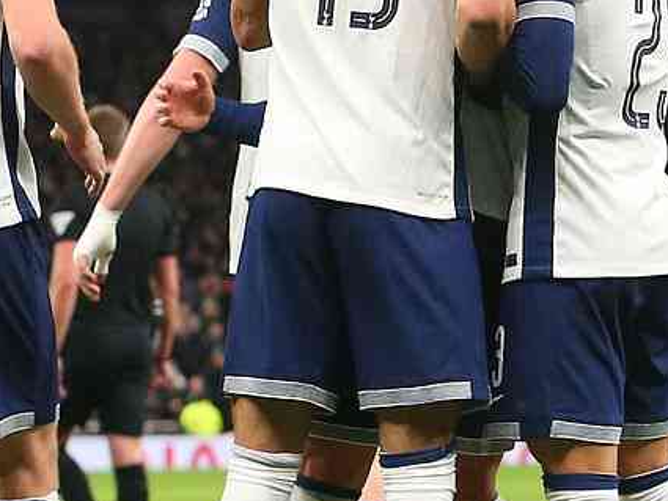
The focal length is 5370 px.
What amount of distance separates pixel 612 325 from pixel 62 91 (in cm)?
150

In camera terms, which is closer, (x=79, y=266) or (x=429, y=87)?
(x=429, y=87)

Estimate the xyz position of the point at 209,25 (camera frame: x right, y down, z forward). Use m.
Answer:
(-0.33, -0.60, 14.22)

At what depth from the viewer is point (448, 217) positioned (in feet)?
41.0

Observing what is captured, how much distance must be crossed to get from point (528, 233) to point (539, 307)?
24 centimetres

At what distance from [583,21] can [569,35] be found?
3.45ft

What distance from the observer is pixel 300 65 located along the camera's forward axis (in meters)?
12.7

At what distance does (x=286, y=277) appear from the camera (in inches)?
492

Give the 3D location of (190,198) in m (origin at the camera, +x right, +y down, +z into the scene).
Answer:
(-2.05, -0.74, 76.97)

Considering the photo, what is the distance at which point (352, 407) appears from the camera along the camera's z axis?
13323 millimetres

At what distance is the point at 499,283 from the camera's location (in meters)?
13.5

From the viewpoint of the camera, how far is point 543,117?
13.3 metres

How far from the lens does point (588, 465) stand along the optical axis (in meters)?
13.2

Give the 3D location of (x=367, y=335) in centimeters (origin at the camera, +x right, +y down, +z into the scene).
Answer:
(8, 19, 1233)

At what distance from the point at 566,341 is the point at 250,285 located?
970 mm

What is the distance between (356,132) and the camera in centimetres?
1241

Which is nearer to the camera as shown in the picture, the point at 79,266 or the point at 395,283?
the point at 395,283

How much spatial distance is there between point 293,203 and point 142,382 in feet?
45.6

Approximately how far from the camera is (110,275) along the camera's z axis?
1026 inches

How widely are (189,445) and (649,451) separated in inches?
1867

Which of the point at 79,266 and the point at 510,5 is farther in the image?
the point at 79,266
